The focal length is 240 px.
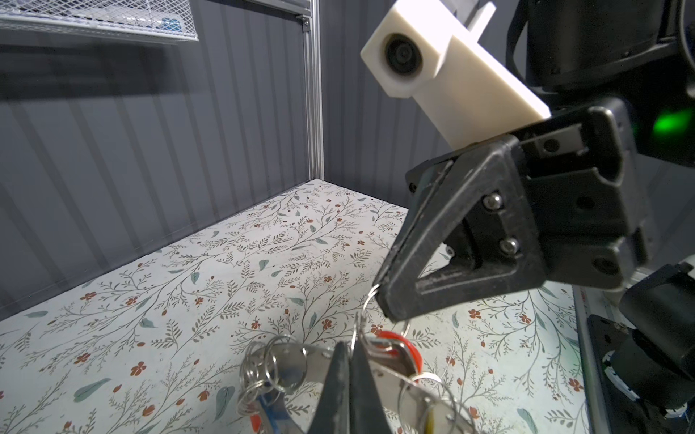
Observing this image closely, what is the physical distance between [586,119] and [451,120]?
56 millimetres

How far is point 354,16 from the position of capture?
62.4 centimetres

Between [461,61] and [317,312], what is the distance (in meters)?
0.360

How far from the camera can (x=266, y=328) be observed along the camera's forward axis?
36.1 centimetres

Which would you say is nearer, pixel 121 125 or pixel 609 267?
pixel 609 267

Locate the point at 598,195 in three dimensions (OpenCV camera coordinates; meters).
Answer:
(0.096, -0.008, 0.094)

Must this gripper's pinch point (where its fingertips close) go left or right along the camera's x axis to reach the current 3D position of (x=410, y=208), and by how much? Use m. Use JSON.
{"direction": "right", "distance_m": 0.033}

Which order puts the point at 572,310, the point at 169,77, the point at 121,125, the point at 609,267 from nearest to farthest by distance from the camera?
the point at 609,267 → the point at 572,310 → the point at 121,125 → the point at 169,77

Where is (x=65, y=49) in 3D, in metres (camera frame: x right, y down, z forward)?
(-0.413, -0.230, 0.356)

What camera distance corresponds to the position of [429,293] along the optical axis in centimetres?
10.3

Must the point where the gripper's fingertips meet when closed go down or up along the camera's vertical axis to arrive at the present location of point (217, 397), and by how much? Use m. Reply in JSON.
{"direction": "down", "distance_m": 0.146}

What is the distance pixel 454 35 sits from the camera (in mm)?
103

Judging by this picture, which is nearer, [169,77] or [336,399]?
[336,399]

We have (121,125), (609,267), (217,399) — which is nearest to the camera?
(609,267)

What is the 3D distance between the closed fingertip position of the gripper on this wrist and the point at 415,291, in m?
0.037

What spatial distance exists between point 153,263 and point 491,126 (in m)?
0.582

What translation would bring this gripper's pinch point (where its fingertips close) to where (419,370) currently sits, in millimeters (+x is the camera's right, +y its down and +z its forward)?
(32, 11, 11)

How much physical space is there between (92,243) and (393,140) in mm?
688

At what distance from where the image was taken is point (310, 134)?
2.685 feet

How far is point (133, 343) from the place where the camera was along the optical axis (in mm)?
336

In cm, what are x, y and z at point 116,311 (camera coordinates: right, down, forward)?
(-35.9, 13.8, 37.8)

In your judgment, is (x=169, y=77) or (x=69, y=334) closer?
(x=69, y=334)

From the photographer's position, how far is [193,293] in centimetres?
41.2

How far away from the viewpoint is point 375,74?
0.406ft

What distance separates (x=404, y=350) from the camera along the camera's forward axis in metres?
0.102

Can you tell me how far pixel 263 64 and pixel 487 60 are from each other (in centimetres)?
65.5

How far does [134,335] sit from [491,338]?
51.5 cm
